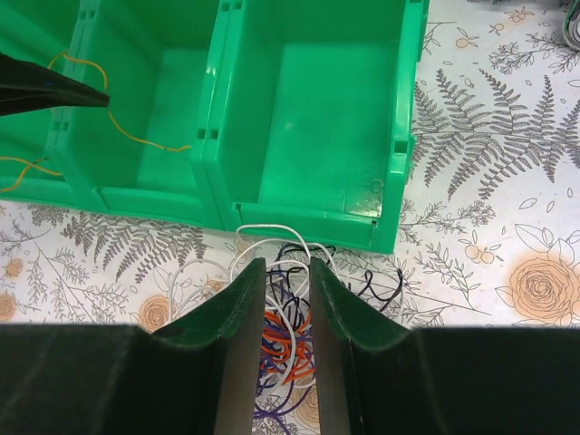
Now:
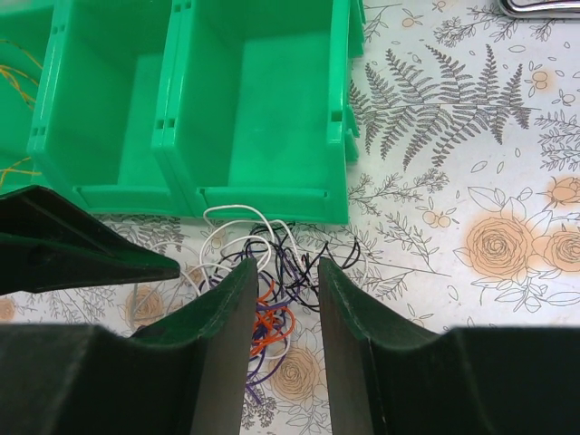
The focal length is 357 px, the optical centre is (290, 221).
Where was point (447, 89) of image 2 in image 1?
[499, 118]
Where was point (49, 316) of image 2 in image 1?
[53, 318]
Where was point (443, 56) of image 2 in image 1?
[498, 83]
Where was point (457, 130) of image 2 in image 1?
[507, 163]
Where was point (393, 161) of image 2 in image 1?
[437, 189]
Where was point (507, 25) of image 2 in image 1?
[568, 57]
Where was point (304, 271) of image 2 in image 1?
hidden
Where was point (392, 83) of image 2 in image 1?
[441, 106]
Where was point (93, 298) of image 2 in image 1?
[103, 303]
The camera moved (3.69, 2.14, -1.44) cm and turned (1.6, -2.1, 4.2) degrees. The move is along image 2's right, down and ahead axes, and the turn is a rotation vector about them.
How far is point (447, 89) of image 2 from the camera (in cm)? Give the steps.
In image 1: (499, 118)
Lens distortion: small
With the camera's turn undone = (499, 118) rotated by (-1.6, 2.1, -4.2) degrees = (507, 111)
Shift in x = 507 − 447 = 60 px
Pixels from centre = 507 − 290 = 217 px
Depth = (focal length × move right − pixels from centre × move ahead) ÷ shift = (357 × 3.69 − 217 × (-1.44)) ÷ 60 = (1317.33 − (-312.48)) ÷ 60 = 1629.81 ÷ 60 = 27.2 cm
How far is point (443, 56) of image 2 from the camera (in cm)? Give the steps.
In image 1: (498, 83)
Lens distortion: small
With the camera's turn undone = (498, 83) rotated by (-1.6, 2.1, -4.2) degrees = (503, 76)
Shift in x = 503 − 443 = 60 px
Pixels from centre = 503 − 290 = 213 px
Depth = (focal length × move right − pixels from centre × move ahead) ÷ shift = (357 × 3.69 − 213 × (-1.44)) ÷ 60 = (1317.33 − (-306.72)) ÷ 60 = 1624.05 ÷ 60 = 27.1 cm
